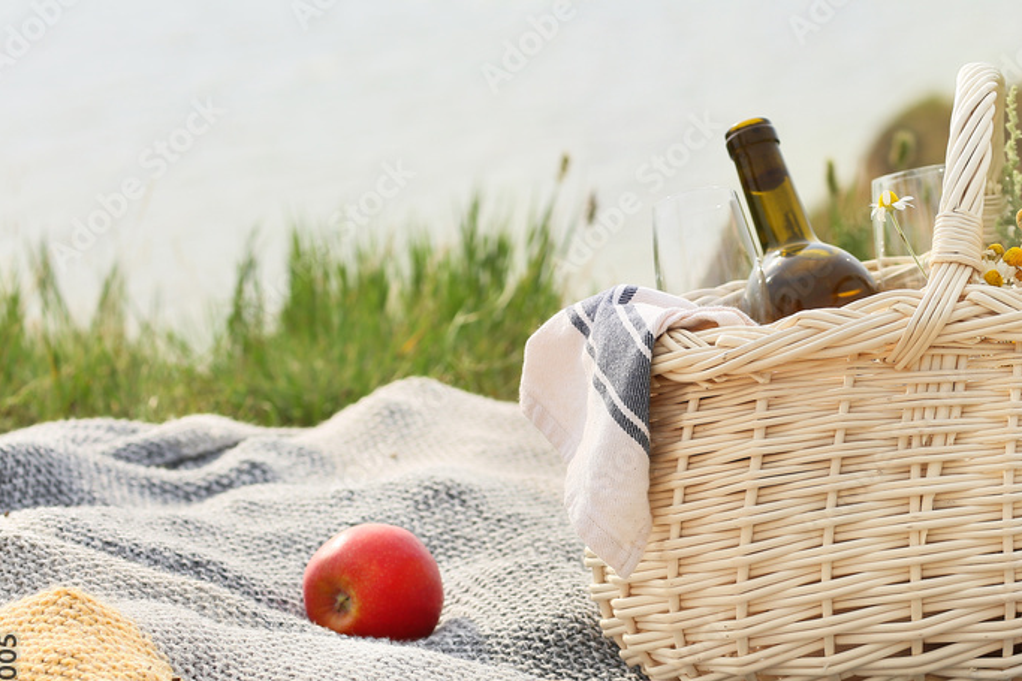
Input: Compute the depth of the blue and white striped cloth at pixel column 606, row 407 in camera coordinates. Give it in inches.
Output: Approximately 43.6in.
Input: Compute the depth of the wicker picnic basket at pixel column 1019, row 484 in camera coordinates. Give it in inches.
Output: Approximately 40.7in.
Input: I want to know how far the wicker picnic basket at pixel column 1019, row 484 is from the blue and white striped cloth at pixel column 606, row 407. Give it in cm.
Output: Approximately 24.5cm.
